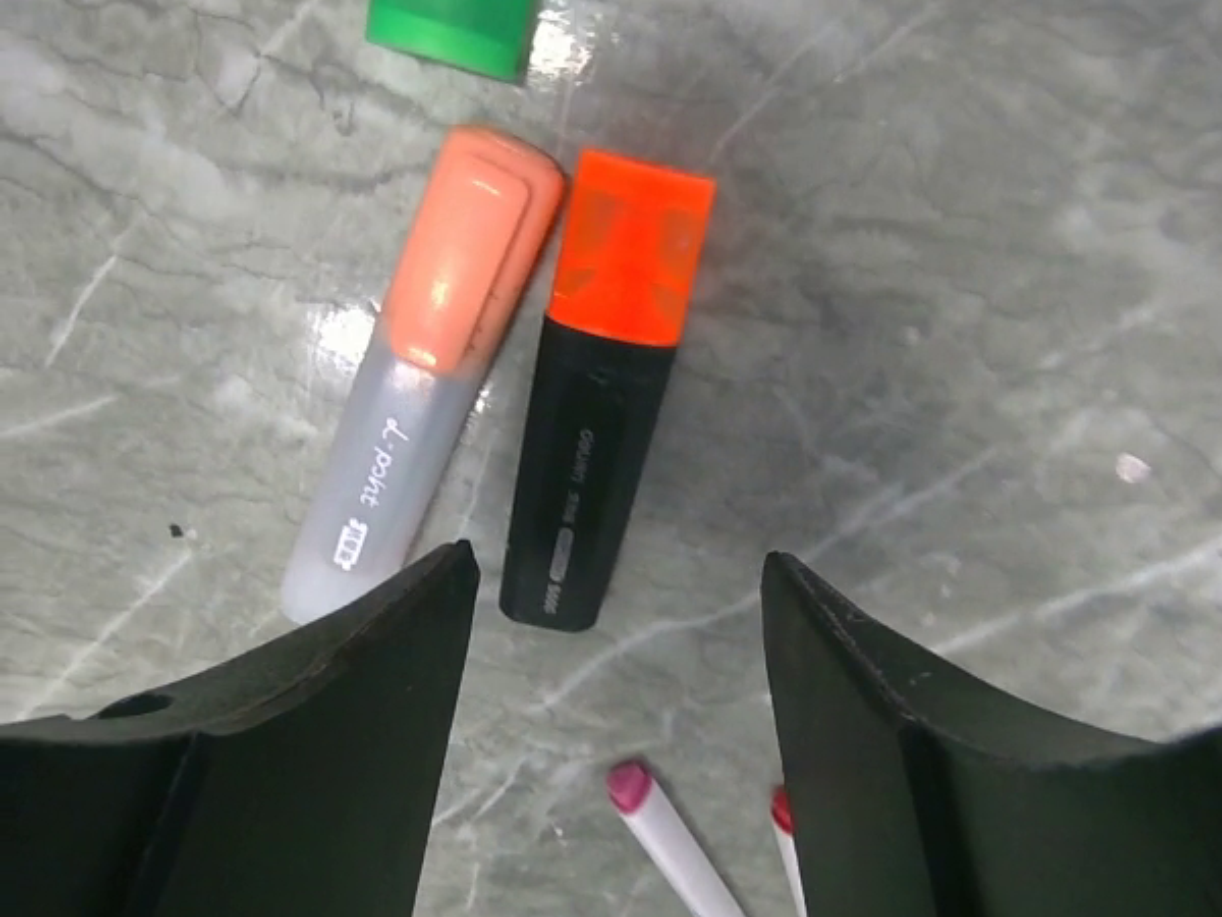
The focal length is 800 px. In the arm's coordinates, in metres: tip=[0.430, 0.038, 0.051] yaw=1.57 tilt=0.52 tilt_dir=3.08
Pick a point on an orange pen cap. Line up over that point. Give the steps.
Orange pen cap: at (636, 227)
Spot straight below the gripper: (618, 509)
Error right in the picture ≈ 0.004 m
Error up in the picture ≈ 0.059 m
Picture right, in the arm's axes = (cos(yaw), sin(yaw)) = (cos(1.57), sin(1.57)) = (0.001, 1.000)
Picture up, in the arm's axes = (-sin(yaw), cos(yaw)) = (-1.000, 0.001)
Move = error right * picture right + error up * picture up = 0.004 * (0.001, 1.000) + 0.059 * (-1.000, 0.001) = (-0.059, 0.004) m
Target = tip + move = (0.430, 0.038) + (-0.059, 0.004) = (0.371, 0.042) m
Distance to move = sqrt((-0.059)^2 + 0.004^2) = 0.059 m
Lined up before moving (within 0.02 m)? 0.059 >= 0.02, so no
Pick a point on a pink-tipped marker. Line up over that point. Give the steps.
Pink-tipped marker: at (644, 807)
Spot straight below the gripper: (618, 509)
Error right in the picture ≈ 0.007 m
Error up in the picture ≈ -0.090 m
Picture right, in the arm's axes = (cos(yaw), sin(yaw)) = (cos(1.57), sin(1.57)) = (0.001, 1.000)
Picture up, in the arm's axes = (-sin(yaw), cos(yaw)) = (-1.000, 0.001)
Move = error right * picture right + error up * picture up = 0.007 * (0.001, 1.000) + (-0.090) * (-1.000, 0.001) = (0.090, 0.007) m
Target = tip + move = (0.430, 0.038) + (0.090, 0.007) = (0.520, 0.045) m
Distance to move = sqrt(0.090^2 + 0.007^2) = 0.090 m
Lined up before moving (within 0.02 m)? 0.090 >= 0.02, so no
